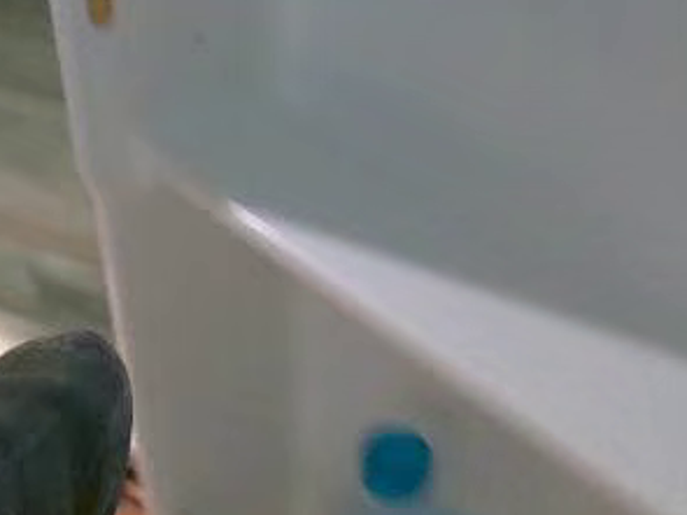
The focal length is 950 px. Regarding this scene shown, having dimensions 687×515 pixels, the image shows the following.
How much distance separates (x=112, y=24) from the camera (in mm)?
321

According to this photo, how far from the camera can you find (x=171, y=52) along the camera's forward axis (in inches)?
12.81

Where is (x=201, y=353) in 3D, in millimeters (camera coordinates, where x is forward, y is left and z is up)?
(402, 61, -41)

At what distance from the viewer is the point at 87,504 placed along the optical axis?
8.8 centimetres

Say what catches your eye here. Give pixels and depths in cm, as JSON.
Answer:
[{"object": "blue cap", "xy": [397, 462], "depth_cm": 35.5}]

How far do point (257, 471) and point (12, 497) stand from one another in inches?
15.01

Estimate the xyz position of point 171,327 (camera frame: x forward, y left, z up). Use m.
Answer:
(0.393, 0.073, -0.030)

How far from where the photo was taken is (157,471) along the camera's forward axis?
0.450m

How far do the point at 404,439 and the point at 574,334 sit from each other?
110 millimetres

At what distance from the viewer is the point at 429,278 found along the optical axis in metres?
0.286

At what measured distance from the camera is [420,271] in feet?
0.943

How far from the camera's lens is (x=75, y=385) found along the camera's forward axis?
0.286ft

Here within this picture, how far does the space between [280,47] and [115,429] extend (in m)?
0.247

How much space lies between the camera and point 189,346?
0.399m

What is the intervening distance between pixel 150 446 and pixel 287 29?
8.59 inches
